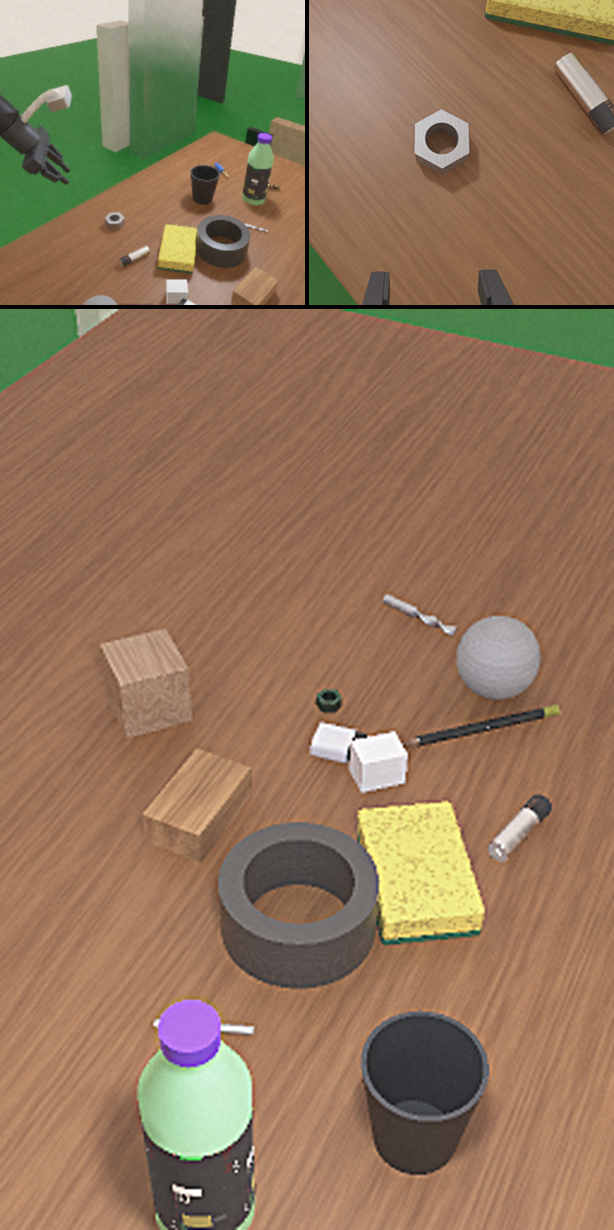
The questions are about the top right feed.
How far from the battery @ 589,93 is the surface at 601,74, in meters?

0.036 meters

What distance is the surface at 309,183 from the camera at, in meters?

0.296 meters

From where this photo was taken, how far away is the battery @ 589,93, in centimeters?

31.2 centimeters

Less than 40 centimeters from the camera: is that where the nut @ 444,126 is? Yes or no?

Yes

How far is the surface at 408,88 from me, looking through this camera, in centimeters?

32.3 centimeters

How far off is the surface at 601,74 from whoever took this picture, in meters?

0.337 meters

